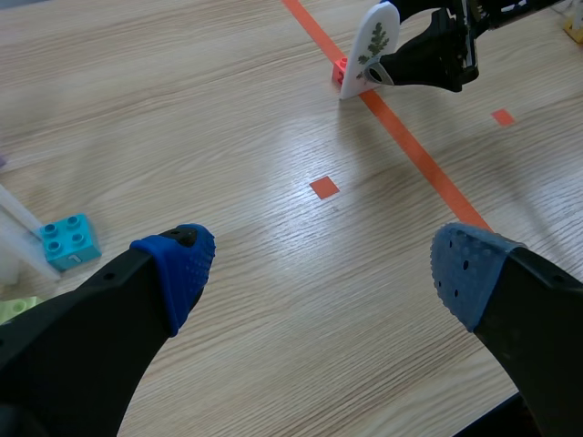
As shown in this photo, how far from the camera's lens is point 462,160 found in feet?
1.133

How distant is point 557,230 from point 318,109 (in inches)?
9.77

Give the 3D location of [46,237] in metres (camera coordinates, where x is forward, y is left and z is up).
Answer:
(0.262, 0.184, -0.008)

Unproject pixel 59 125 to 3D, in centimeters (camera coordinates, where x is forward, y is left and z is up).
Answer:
(34.3, 22.8, 9.8)

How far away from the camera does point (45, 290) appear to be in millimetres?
265

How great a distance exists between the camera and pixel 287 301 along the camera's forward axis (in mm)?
271

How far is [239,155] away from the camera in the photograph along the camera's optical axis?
0.336m

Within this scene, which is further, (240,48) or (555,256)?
(240,48)

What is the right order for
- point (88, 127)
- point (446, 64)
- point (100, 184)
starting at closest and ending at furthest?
point (446, 64), point (100, 184), point (88, 127)

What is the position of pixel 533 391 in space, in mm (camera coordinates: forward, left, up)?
(81, -55, -38)

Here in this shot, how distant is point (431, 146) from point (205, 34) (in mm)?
290

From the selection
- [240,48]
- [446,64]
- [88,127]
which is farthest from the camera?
[240,48]

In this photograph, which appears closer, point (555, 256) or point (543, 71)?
point (555, 256)

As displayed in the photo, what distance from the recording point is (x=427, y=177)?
333 mm

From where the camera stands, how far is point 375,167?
33.6 cm

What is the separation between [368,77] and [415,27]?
0.155m

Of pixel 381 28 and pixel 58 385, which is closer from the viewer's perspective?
pixel 58 385

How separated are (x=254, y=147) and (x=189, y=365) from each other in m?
0.198

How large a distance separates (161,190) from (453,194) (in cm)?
26.2

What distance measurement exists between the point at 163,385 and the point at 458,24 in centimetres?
34.2

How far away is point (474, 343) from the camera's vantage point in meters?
0.261

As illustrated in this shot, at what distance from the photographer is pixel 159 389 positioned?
0.781ft

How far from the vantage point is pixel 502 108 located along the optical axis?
38.4 cm
